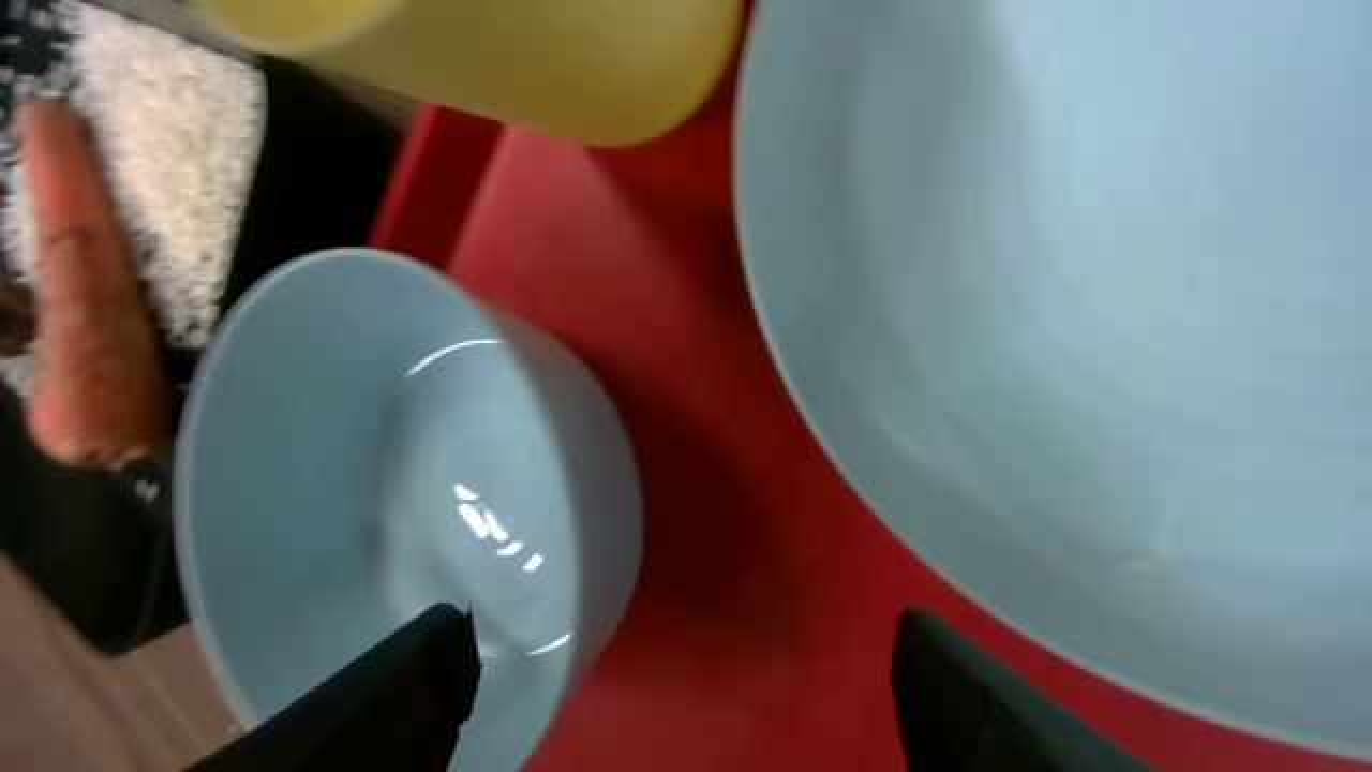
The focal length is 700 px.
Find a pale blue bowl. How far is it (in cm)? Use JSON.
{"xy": [408, 479], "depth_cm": 20.2}
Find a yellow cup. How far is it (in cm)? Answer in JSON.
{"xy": [597, 71], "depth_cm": 11.7}
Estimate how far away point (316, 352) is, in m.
0.175
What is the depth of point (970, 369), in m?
0.136
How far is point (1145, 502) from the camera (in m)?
0.122
